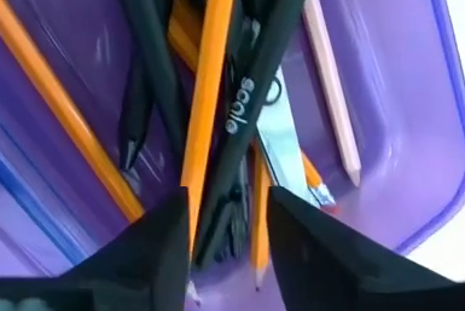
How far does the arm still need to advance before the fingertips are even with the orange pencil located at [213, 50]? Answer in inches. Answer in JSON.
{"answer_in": 0.5}
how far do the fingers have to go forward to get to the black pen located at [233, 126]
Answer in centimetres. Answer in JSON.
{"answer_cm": 2.1}
